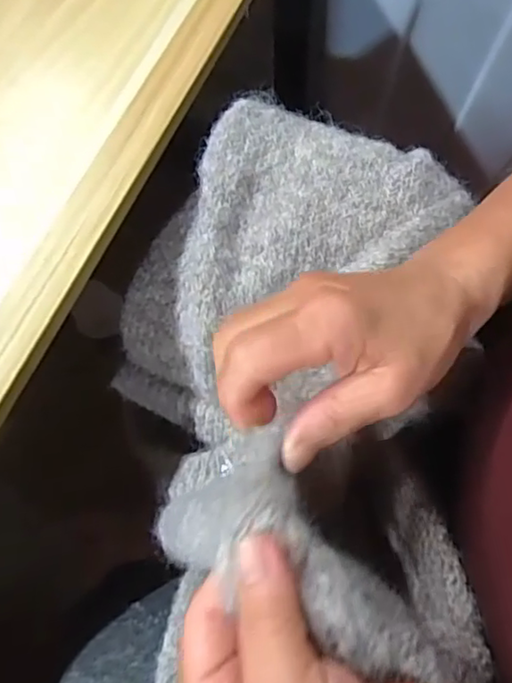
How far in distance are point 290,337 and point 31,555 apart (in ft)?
3.11

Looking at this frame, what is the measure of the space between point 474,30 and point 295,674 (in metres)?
0.54

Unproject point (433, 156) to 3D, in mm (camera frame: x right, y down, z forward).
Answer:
(115, -121, 360)

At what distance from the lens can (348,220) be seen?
349 mm

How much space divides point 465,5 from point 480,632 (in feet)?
1.62

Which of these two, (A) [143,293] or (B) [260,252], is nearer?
(B) [260,252]

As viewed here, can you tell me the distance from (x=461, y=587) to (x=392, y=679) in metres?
0.08

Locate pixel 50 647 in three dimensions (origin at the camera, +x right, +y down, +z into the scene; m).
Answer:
(-0.280, 0.418, 1.033)

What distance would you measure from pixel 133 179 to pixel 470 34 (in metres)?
0.38

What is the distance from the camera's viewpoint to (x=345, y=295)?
23.4 cm

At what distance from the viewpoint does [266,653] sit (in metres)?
0.21

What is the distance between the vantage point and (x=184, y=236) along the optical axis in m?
0.40

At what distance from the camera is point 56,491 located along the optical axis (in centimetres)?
74.1

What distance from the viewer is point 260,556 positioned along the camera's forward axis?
22.1 centimetres

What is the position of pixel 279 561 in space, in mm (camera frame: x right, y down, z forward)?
(10, 70, 220)

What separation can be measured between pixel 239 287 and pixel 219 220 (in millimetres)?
43

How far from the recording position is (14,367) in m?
0.34

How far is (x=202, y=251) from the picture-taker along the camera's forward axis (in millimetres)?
367

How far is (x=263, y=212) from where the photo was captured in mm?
369
